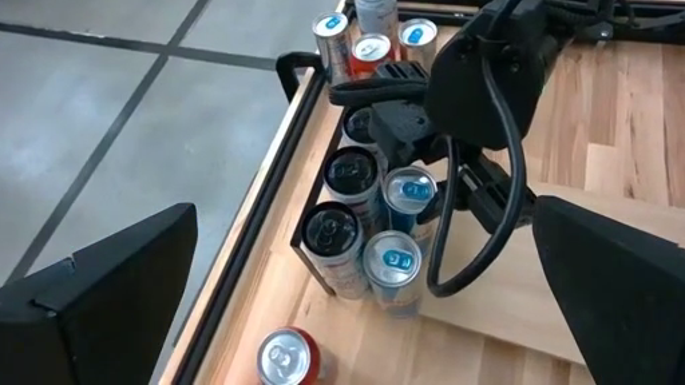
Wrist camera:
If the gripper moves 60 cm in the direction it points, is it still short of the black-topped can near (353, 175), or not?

No

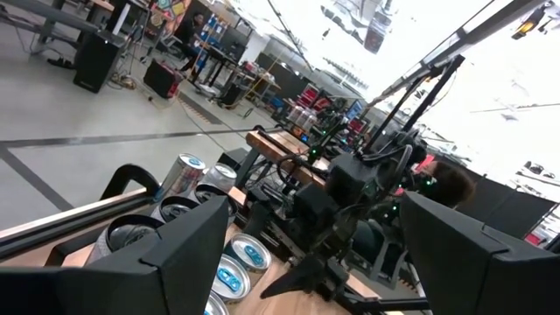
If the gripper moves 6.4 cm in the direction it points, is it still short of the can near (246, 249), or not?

Yes

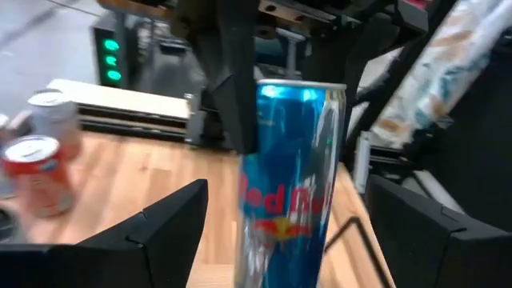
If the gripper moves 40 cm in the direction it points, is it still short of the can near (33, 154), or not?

No

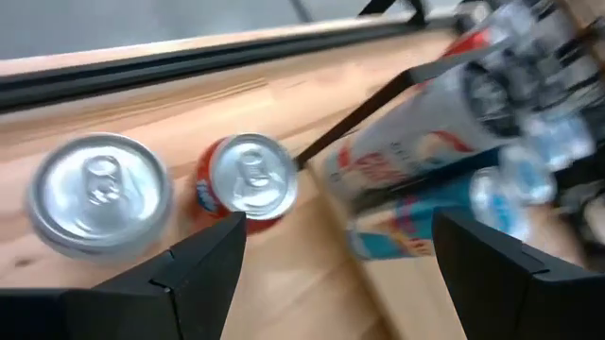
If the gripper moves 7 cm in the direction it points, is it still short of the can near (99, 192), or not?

No

